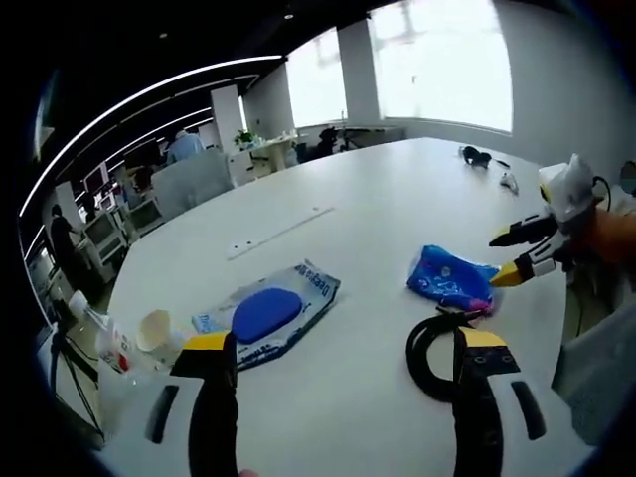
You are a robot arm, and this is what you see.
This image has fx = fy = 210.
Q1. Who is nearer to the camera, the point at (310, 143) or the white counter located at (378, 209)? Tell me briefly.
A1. The white counter located at (378, 209).

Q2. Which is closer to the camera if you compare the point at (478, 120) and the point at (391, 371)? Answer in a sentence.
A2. I'd say the point at (391, 371).

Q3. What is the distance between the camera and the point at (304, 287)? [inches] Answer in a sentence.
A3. The depth is 12.2 inches.

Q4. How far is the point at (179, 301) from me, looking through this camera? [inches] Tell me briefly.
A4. About 12.5 inches.

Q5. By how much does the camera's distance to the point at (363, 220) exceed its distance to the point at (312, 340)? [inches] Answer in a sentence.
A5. The point at (363, 220) is 9.1 inches farther back.

